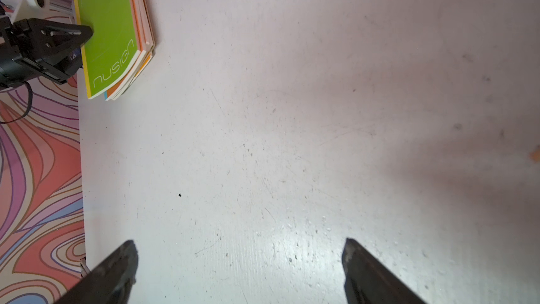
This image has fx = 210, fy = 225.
What's the camera's distance to the green notebook?
(A) 1544 mm
(B) 165 mm
(C) 348 mm
(D) 734 mm
Answer: (C)
What is the vertical displacement of the green notebook from the gripper axis in the gripper's own frame?
(A) up by 103 mm
(B) down by 103 mm
Answer: (A)
Compute the lateral displacement of the green notebook from the center of the fingertips.
(A) left by 233 mm
(B) right by 233 mm
Answer: (A)
